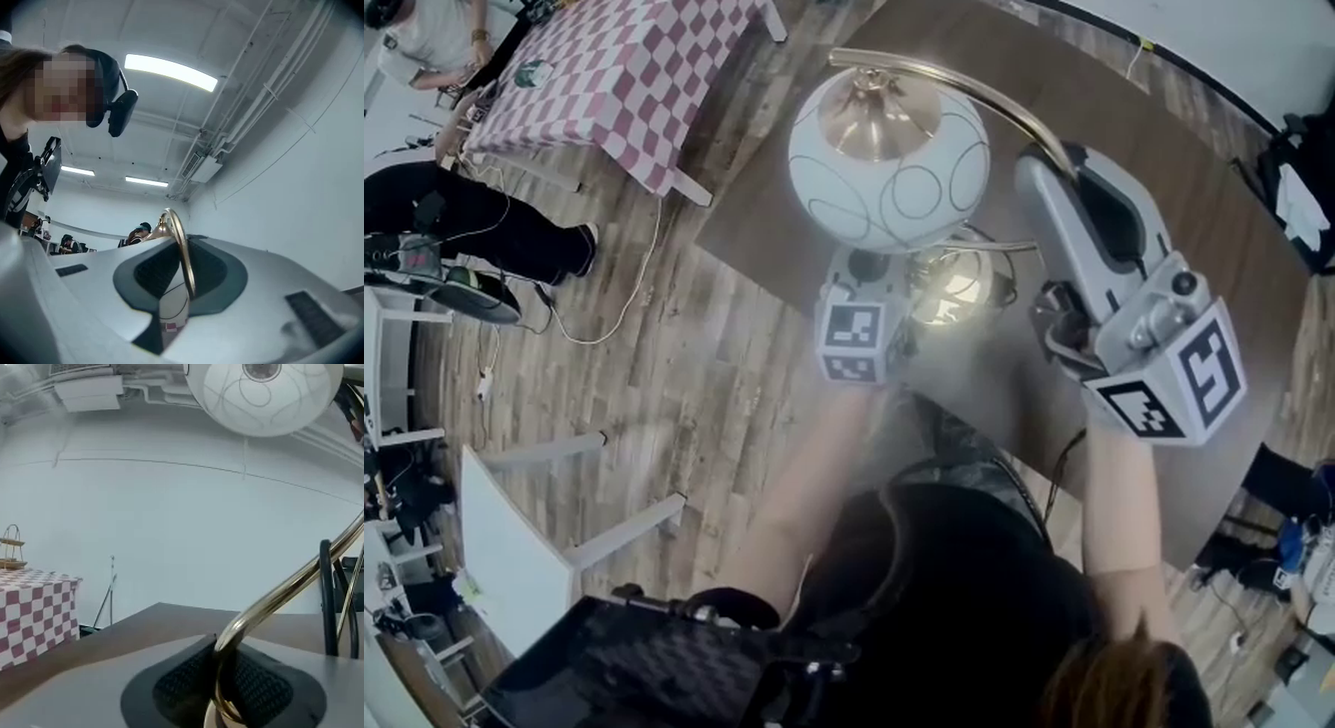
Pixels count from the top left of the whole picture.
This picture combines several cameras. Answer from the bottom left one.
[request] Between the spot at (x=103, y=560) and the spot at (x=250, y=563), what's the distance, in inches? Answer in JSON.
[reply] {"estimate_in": 67.1}
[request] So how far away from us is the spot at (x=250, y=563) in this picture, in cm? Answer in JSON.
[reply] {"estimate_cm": 183.8}
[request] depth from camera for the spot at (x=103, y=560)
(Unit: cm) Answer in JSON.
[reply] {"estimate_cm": 190.7}
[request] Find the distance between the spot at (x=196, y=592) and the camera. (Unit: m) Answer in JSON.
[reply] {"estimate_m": 1.840}
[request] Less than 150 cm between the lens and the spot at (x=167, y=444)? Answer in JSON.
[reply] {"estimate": false}
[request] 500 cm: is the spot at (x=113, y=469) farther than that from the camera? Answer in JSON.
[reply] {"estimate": false}
